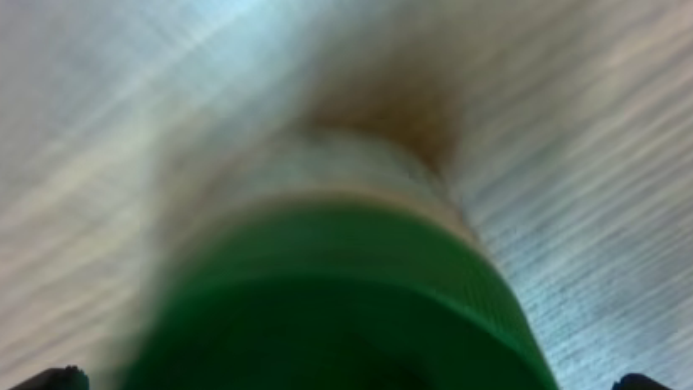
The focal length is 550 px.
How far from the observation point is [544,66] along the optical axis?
14.2 centimetres

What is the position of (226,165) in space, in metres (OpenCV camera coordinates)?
(-0.033, -0.008, 0.150)

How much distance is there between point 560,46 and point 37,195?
0.147m

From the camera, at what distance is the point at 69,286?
0.524 feet

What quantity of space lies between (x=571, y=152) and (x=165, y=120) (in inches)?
4.32

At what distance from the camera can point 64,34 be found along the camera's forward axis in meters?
0.141

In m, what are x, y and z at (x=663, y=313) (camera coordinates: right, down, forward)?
(0.094, 0.035, 0.159)

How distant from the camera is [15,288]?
16.0 centimetres

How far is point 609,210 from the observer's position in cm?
15.1

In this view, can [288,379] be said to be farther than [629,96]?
No

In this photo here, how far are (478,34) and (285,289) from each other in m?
0.096

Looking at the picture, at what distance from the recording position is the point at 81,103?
14.6 centimetres

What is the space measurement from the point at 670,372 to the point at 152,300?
158 millimetres

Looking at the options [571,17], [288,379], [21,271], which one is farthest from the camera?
[21,271]

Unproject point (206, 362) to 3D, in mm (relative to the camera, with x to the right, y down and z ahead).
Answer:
(-19, 23, 73)

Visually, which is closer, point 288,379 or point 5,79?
point 288,379

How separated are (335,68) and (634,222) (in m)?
0.094

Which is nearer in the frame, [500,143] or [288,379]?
[288,379]

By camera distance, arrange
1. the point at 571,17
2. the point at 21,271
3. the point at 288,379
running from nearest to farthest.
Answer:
1. the point at 288,379
2. the point at 571,17
3. the point at 21,271

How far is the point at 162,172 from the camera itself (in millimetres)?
150

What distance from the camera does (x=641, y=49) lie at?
0.460ft

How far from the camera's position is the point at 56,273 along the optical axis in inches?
6.25

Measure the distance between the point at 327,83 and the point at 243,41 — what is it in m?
0.024
